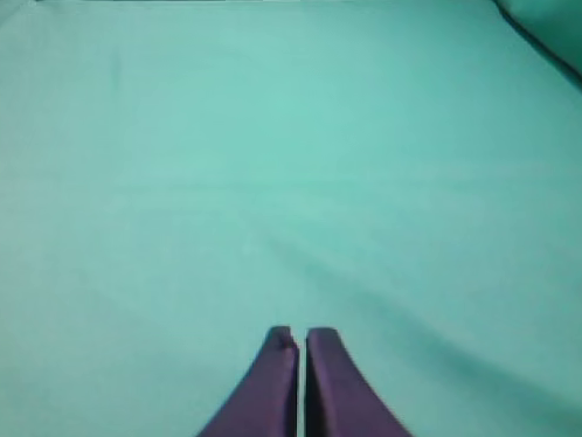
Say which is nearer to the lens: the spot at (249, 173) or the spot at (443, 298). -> spot at (443, 298)
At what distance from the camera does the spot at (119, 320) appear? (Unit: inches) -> 11.4
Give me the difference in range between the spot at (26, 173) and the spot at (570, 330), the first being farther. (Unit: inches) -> 3.5
